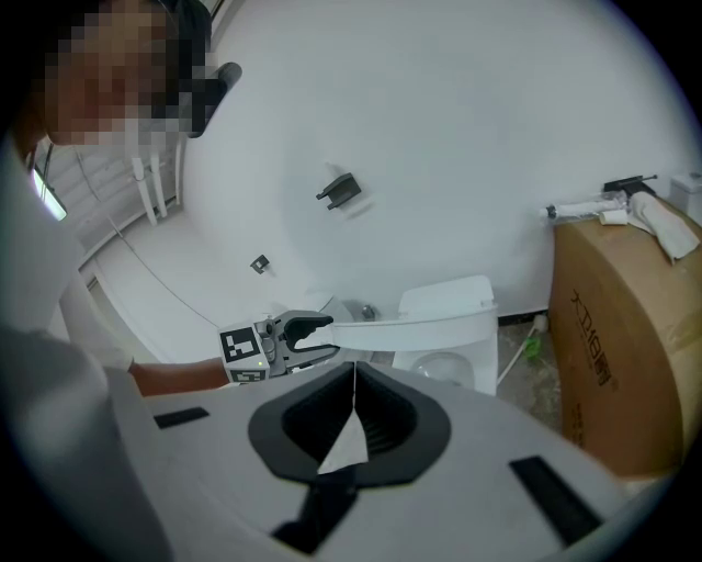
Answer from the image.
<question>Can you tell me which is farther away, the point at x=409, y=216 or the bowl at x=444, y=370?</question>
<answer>That's the point at x=409, y=216.</answer>
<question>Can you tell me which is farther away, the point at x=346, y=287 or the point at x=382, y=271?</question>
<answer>That's the point at x=346, y=287.</answer>
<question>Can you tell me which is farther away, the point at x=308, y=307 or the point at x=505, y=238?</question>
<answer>That's the point at x=308, y=307.</answer>
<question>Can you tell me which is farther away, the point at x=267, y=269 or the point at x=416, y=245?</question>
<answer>That's the point at x=267, y=269.</answer>
